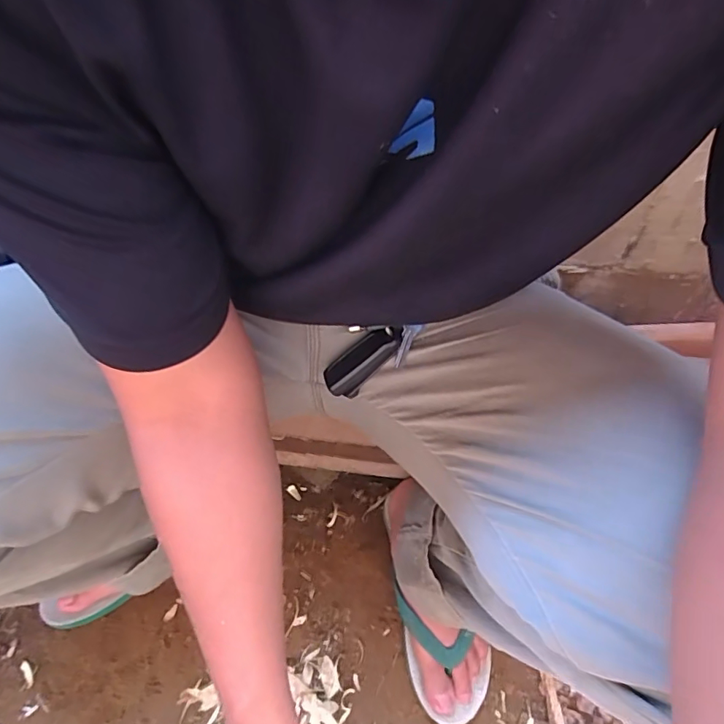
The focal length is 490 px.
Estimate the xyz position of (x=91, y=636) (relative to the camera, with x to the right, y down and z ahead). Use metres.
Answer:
(-0.306, 0.311, 0.554)

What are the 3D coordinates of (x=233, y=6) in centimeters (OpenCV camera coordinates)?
(-4.4, -12.1, 16.6)

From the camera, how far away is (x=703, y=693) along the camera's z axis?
16.5cm

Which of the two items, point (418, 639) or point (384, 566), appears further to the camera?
point (384, 566)

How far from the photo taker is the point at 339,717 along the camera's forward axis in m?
0.524

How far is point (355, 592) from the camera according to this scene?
0.598 m

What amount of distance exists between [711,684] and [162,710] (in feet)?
1.749

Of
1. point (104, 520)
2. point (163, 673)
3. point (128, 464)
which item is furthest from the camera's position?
point (163, 673)

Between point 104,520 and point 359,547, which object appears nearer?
point 104,520

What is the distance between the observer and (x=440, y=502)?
38.2 centimetres

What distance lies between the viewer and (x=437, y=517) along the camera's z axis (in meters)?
0.495

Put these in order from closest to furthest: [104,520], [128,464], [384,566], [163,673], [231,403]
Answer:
[231,403]
[128,464]
[104,520]
[163,673]
[384,566]

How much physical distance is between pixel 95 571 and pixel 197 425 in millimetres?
293

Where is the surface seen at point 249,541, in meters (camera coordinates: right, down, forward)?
(-0.073, 0.118, 0.321)

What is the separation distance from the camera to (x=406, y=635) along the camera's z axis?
566 millimetres

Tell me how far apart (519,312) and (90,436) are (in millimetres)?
314

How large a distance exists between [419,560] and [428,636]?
0.104m

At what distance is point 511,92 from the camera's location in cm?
17.9

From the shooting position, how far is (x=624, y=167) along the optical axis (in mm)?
228

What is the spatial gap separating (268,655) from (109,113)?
1.064ft

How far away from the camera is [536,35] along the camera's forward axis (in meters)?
0.166

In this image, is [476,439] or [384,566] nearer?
[476,439]

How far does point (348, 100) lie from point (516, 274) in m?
0.163
